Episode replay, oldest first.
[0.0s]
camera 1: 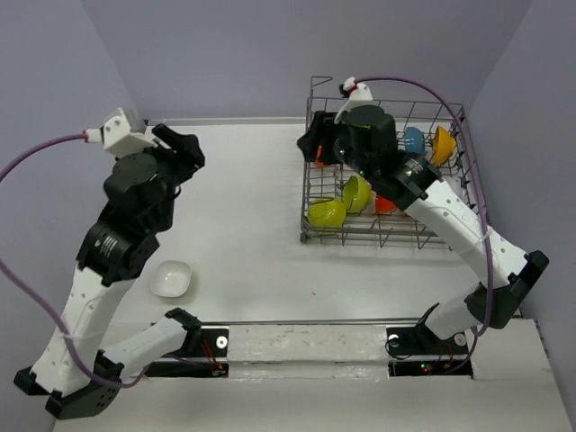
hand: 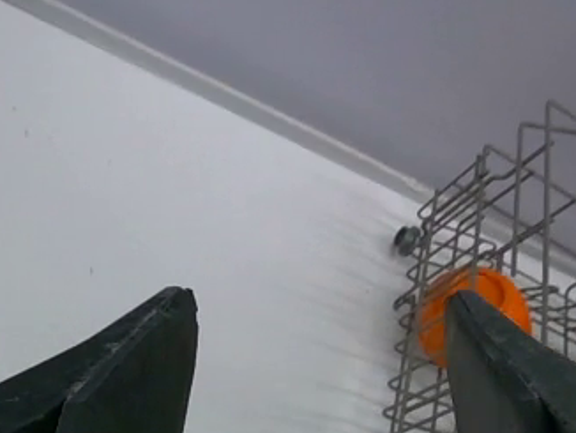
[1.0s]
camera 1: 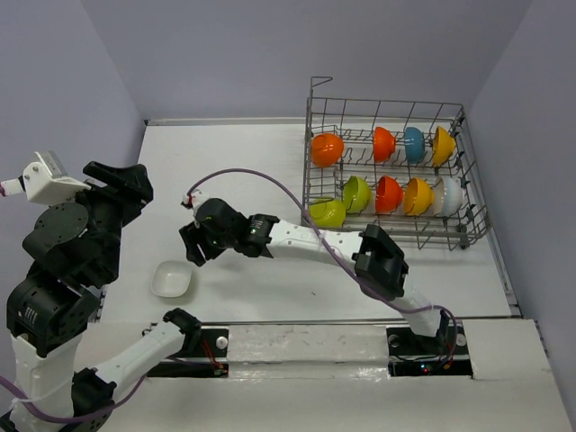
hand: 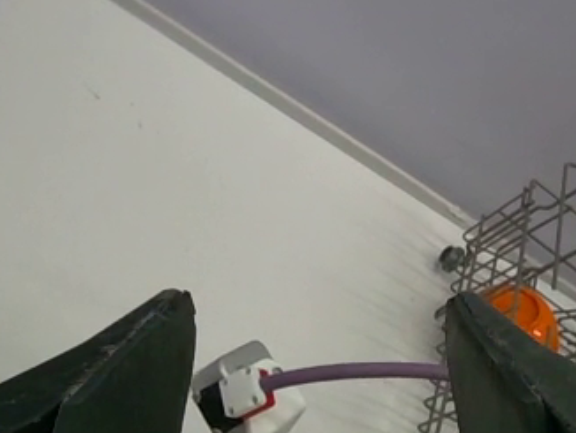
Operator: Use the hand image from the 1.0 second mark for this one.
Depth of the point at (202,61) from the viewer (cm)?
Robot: 81.6
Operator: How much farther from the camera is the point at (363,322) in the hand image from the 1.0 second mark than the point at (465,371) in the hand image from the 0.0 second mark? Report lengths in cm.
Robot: 62.3
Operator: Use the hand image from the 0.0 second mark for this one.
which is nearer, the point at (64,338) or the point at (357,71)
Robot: point at (64,338)
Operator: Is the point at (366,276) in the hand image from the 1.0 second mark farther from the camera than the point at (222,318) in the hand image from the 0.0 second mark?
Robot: yes
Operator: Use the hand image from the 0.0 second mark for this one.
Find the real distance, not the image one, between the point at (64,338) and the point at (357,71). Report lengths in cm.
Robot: 39.2
